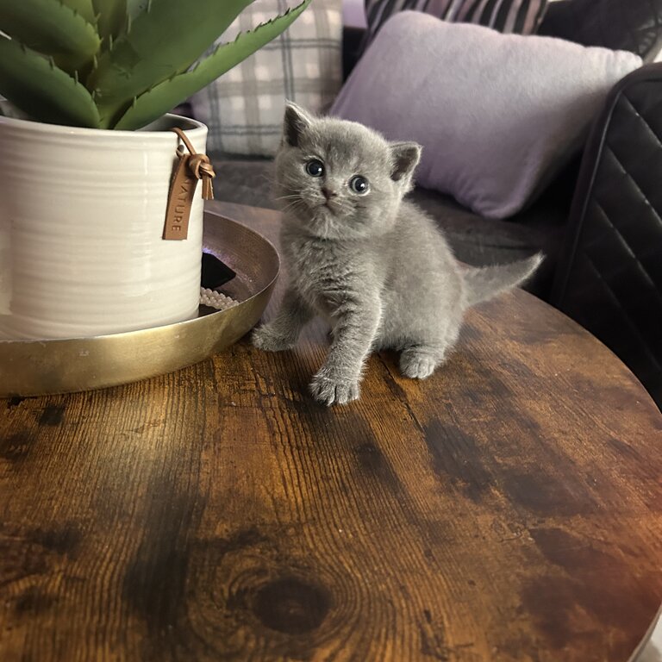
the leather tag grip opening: 1.3 cm
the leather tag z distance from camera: 53.5 cm
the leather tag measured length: 4.6 cm
